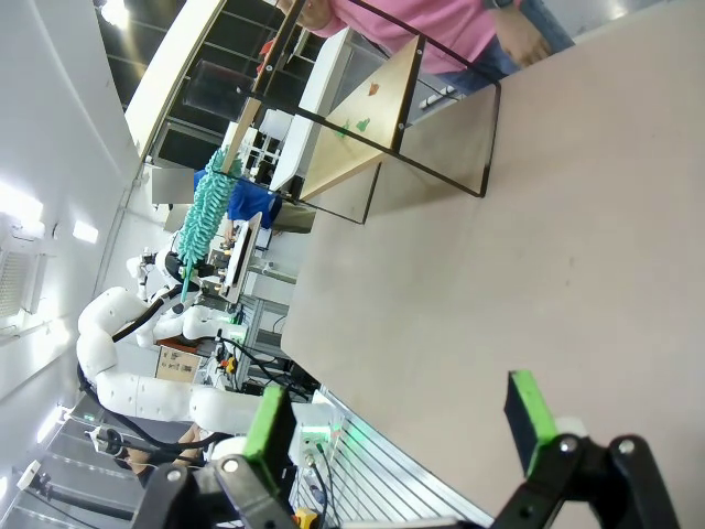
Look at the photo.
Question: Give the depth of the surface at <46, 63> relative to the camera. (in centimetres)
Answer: 168.1 cm

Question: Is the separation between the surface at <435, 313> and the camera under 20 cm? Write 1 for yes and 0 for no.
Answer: 0

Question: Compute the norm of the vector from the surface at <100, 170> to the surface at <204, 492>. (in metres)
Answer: 4.390 m

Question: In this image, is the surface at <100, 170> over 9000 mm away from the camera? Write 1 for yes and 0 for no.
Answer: 0

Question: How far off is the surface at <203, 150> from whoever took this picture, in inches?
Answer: 186.6 in

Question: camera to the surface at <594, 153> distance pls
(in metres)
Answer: 0.366 m

